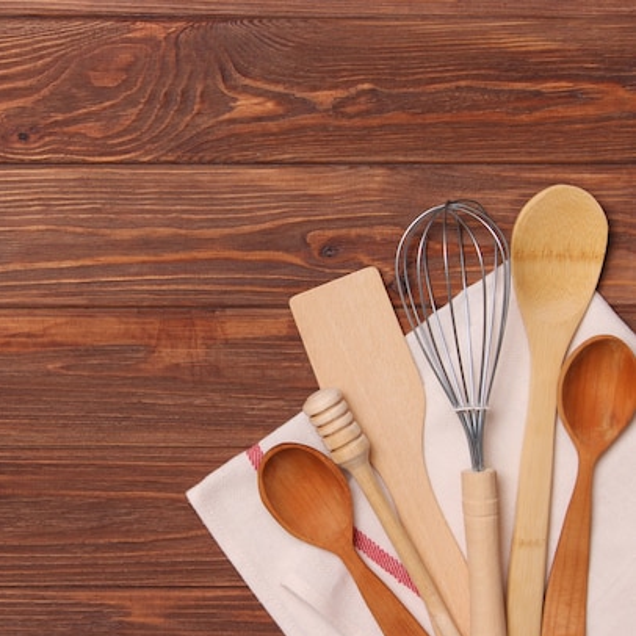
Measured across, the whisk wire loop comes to 2.4 inches.
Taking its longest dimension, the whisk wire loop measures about 6.2 inches.
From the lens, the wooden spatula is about 40.4 inches away.
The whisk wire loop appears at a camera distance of 40.7 inches.
